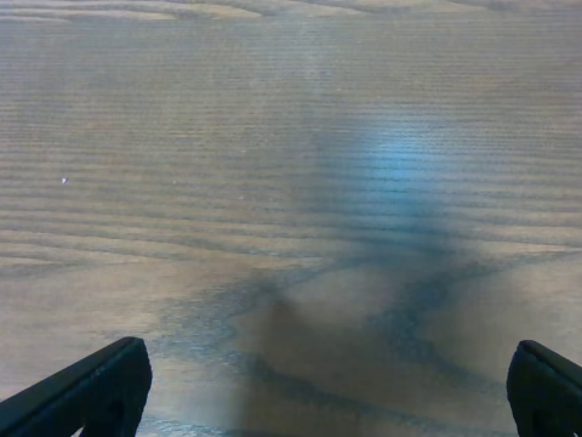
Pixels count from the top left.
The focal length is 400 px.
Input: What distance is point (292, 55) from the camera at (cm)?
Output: 26.1 centimeters.
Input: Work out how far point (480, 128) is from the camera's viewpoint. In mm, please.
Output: 222 millimeters.
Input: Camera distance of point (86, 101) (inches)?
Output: 10.3 inches.
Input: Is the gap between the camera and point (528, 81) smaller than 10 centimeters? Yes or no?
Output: No.
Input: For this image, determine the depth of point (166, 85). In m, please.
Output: 0.260 meters.
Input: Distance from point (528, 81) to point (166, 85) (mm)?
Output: 229 millimeters.
